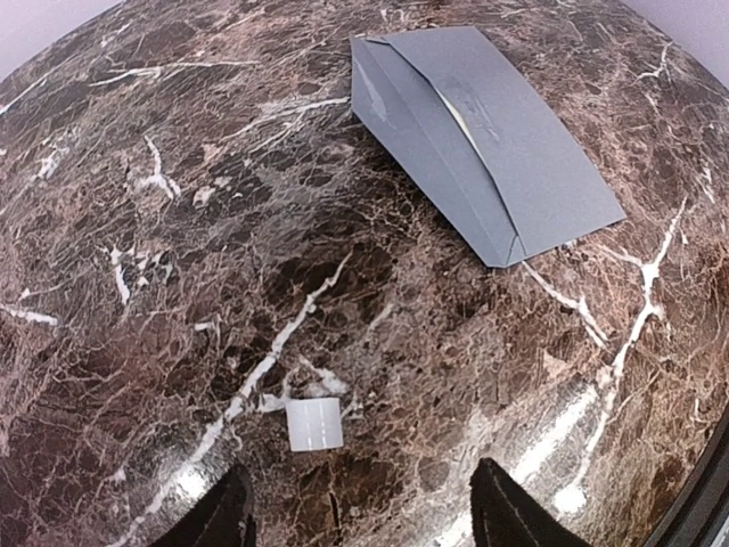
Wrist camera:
From the image, the width of the small white cap is estimated at 2.3 cm.
By my estimate, the small white cap is 15.5 cm from the camera.
